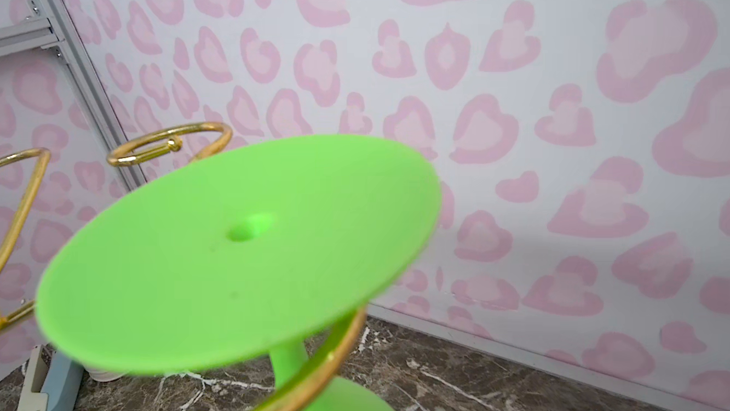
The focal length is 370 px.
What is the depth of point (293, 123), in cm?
46.2
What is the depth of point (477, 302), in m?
0.45
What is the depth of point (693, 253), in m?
0.31
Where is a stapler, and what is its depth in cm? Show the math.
Position in the image: (50, 370)
Edge pixels: (22, 389), (75, 402)
Span in the image = sqrt((75 - 22)^2 + (402 - 389)^2) = 55 px
True span ≈ 6.9 cm
Distance = focal length * true span / span in the image = 370 * 6.9 / 55 = 46.4 cm
